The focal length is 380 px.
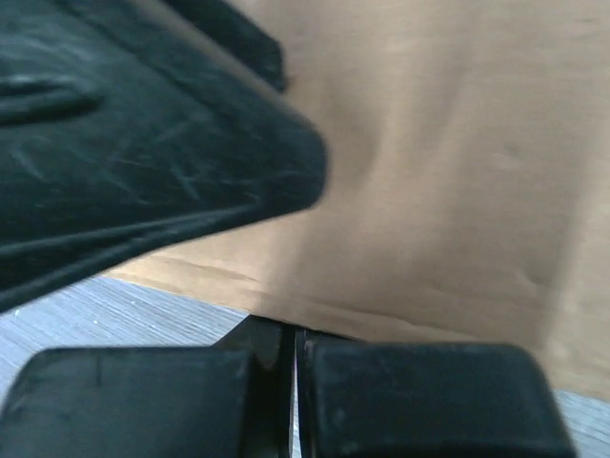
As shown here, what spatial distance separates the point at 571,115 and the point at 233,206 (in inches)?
4.15

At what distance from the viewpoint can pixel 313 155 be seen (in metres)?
0.06

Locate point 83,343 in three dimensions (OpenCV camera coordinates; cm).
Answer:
(-12.7, 6.5, 21.7)

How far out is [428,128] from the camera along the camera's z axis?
120mm

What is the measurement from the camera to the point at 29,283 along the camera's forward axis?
0.05 m

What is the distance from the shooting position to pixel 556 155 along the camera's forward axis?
0.357 ft

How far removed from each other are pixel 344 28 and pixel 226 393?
0.437 ft

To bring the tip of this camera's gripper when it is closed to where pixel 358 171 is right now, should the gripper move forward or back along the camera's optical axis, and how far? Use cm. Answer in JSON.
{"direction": "back", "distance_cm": 2.4}

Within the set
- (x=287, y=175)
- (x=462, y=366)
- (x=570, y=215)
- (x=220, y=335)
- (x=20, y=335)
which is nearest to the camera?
(x=462, y=366)

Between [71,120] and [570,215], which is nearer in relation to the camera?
[71,120]

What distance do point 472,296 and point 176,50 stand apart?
0.10m

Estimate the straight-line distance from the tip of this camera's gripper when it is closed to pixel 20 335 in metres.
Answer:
0.21

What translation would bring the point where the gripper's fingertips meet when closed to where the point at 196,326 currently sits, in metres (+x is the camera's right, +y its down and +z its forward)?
(-0.047, 0.027, 0.029)

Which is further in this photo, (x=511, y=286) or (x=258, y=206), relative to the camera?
(x=511, y=286)

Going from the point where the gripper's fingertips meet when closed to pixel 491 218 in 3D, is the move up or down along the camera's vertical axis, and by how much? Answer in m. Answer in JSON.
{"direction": "up", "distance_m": 0.022}

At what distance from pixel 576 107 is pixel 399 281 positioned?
7.1 centimetres

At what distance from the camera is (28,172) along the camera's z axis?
45 mm

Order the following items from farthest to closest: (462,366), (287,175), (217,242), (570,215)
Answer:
(217,242) > (570,215) > (287,175) > (462,366)

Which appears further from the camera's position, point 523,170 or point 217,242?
point 217,242

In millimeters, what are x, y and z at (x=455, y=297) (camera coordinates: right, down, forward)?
(47, 19, 112)

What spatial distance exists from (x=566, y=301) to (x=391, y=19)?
104 mm

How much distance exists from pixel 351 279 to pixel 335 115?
5.7cm

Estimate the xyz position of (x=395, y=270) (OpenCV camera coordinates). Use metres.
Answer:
(0.030, 0.012, 0.117)

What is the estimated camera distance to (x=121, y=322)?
202 mm

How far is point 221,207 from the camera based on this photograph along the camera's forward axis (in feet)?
0.19

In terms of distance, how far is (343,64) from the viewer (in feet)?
0.43

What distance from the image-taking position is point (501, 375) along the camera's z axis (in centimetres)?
3.3
